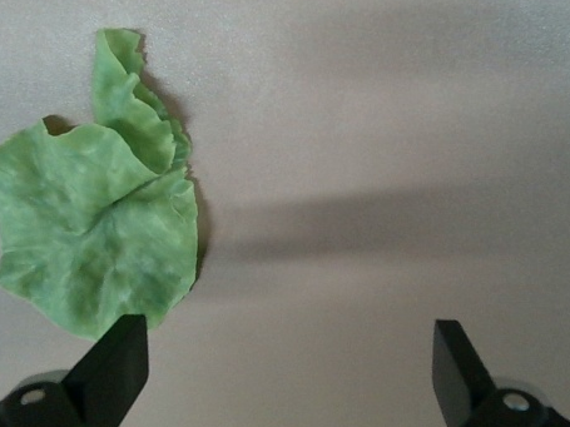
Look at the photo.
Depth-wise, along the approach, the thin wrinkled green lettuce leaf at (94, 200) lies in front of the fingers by 5.4 cm.
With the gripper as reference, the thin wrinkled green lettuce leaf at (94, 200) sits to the left.
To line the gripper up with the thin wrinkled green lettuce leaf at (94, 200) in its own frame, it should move 9.1 cm to the left and 3.9 cm up.
